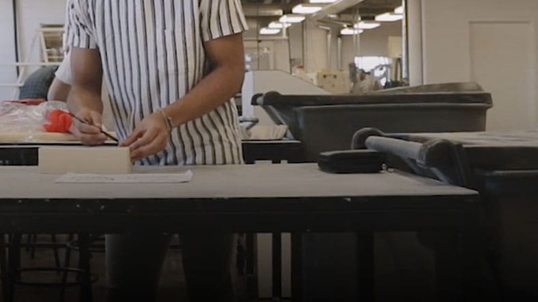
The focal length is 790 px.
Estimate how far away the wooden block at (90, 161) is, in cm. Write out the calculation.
Edge pixels: (38, 160), (130, 160)
Physical size ≈ 15.0 cm
Apparent size = 130 − 38 = 92 px
Distance from the camera = focal length × physical size ÷ apparent size = 790 × 15.0 ÷ 92 = 128.8 cm
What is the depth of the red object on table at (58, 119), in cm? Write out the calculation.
Edge pixels: (44, 121), (73, 120)
Physical size ≈ 6.1 cm
Apparent size = √((73 − 44)² + (121 − 120)²) = 29 px
Distance from the camera = focal length × physical size ÷ apparent size = 790 × 6.1 ÷ 29 = 166.2 cm
